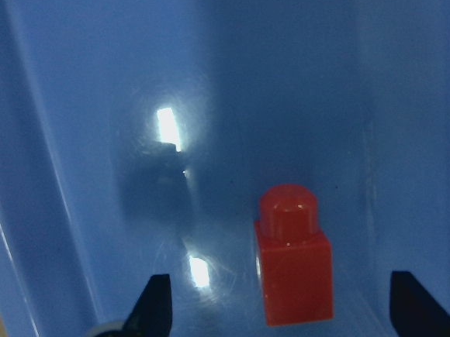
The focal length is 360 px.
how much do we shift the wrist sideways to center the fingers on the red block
right by 0.3 in
